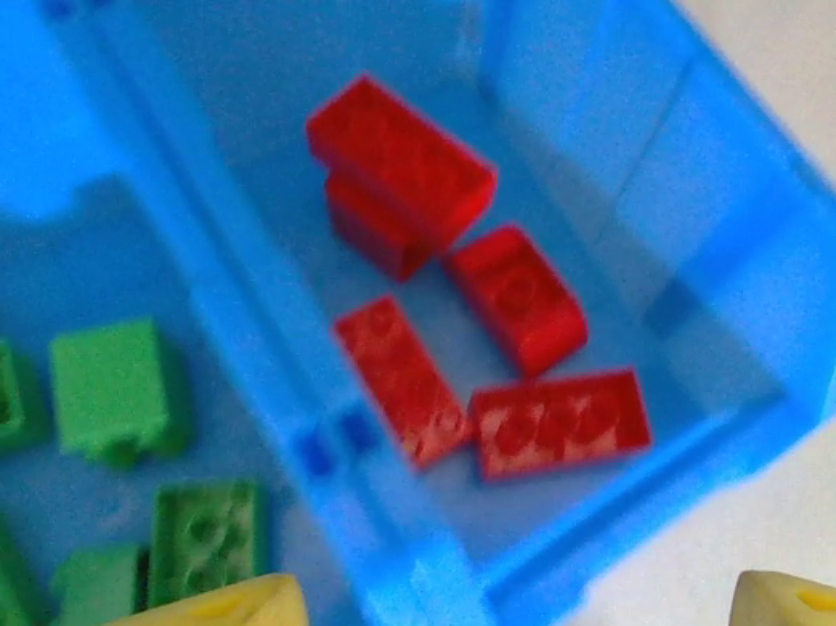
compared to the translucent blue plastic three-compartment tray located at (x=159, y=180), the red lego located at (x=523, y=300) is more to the right in this shot.
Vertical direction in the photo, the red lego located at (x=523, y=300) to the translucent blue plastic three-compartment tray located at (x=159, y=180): up.
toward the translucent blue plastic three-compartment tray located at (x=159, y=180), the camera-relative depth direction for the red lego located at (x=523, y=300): closer
